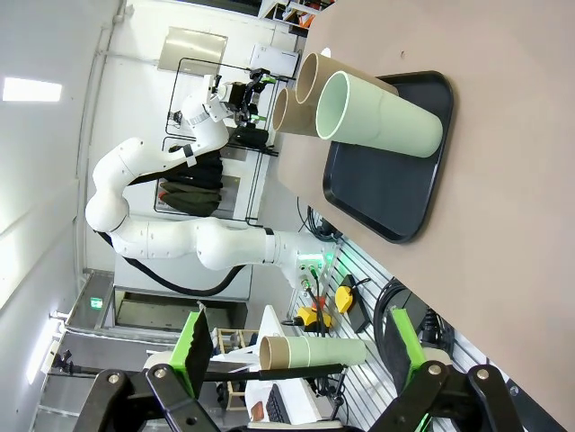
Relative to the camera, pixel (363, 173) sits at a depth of 2.0 feet.
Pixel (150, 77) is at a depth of 12.5 feet.
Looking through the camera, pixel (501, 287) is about 1.0 feet away.
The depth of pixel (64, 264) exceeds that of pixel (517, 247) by 11.0 feet.
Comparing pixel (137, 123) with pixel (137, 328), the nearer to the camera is pixel (137, 123).
